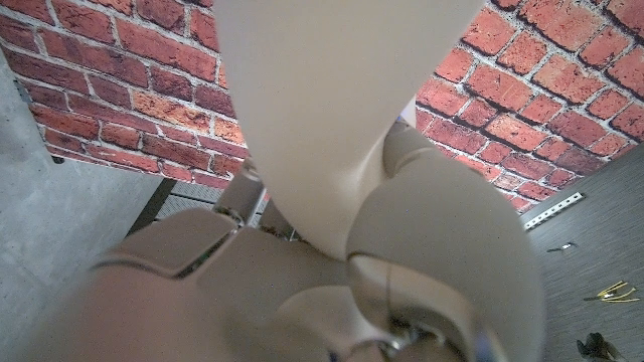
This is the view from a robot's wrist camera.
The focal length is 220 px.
farther object (the spot at pixel (572, 249) | the spot at pixel (79, 245)): The spot at pixel (572, 249)
depth to the spot at pixel (423, 128): 60.0 centimetres
the spot at pixel (504, 27) camera range: 44.6 centimetres
estimated depth of the spot at pixel (183, 160): 66.6 centimetres
depth reading for the spot at pixel (497, 143): 63.7 centimetres
distance from camera to the spot at pixel (194, 22): 43.6 centimetres
